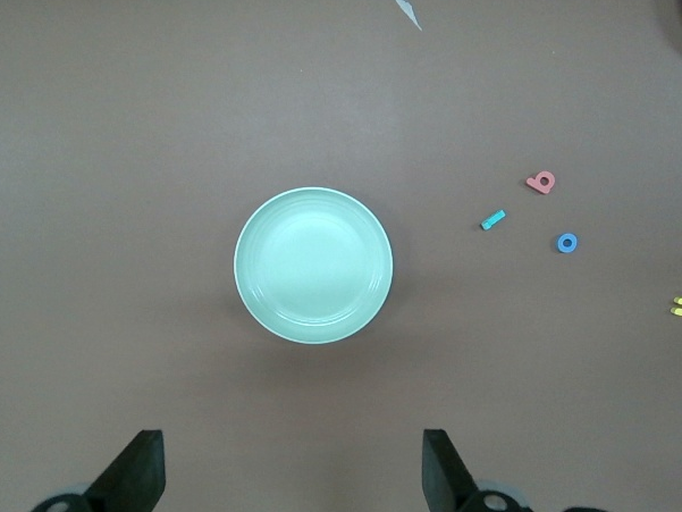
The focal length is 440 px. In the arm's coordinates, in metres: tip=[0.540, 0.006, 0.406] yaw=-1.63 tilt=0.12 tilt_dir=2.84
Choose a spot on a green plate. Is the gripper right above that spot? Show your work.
Green plate: at (312, 262)
Going straight down, the gripper lands at: (323, 257)
Error right in the picture ≈ -0.014 m
Error up in the picture ≈ -0.007 m
Picture right, in the arm's axes = (cos(yaw), sin(yaw)) = (cos(-1.63), sin(-1.63)) = (-0.059, -0.998)
Picture up, in the arm's axes = (-sin(yaw), cos(yaw)) = (0.998, -0.059)
Move = error right · picture right + error up · picture up = -0.014 · (-0.059, -0.998) + (-0.007) · (0.998, -0.059) = (-0.006, 0.014) m
Goal = tip + move = (0.540, 0.006) + (-0.006, 0.014) = (0.534, 0.020) m
Distance to move = √((-0.006)² + 0.014²) = 0.015 m
Lined up (within 0.02 m)? 0.015 < 0.02, so yes
